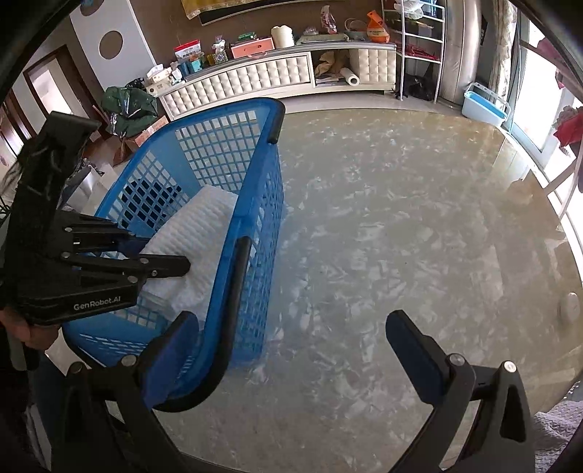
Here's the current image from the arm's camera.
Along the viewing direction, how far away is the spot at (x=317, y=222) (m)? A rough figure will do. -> About 0.26 m from the camera.
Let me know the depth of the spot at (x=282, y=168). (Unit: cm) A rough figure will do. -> 33 cm or so.
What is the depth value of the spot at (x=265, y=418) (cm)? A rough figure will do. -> It's 17 cm away.
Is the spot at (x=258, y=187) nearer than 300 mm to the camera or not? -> Yes.
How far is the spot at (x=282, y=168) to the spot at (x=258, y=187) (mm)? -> Roughly 211 mm.
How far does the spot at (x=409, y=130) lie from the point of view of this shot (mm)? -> Depth: 338 mm.
